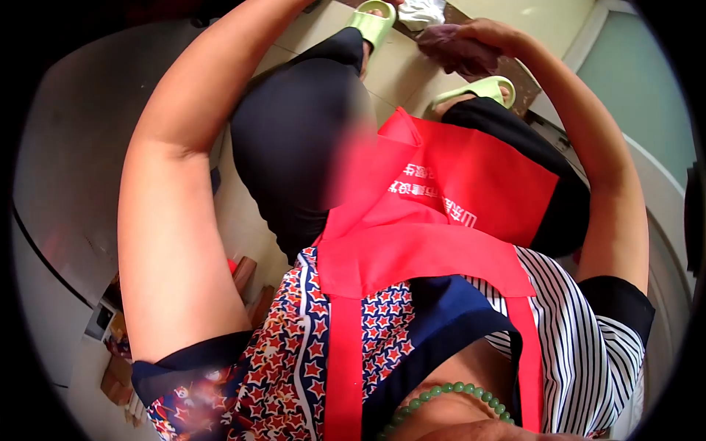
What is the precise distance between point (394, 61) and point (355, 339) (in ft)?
2.009

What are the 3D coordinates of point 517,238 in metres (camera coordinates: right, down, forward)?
(0.225, 0.026, 0.262)

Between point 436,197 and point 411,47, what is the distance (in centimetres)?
40.9

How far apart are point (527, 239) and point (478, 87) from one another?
416 millimetres

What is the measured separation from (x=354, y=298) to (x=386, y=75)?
57.2cm

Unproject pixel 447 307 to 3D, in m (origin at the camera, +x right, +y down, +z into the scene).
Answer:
(0.056, 0.055, 0.126)

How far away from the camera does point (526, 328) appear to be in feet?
0.408

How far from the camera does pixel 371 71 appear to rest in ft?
1.694

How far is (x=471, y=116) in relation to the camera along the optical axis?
403mm

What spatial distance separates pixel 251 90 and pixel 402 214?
9.85 inches

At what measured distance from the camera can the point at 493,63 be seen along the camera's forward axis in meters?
0.245

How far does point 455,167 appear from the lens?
0.331 metres

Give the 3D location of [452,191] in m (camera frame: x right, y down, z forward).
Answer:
(0.148, -0.045, 0.335)

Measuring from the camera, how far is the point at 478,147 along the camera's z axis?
1.017 ft

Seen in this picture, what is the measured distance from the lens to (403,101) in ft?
1.821

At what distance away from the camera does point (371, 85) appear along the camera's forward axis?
0.545 metres

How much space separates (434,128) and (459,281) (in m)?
0.326

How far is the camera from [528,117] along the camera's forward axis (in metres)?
0.496
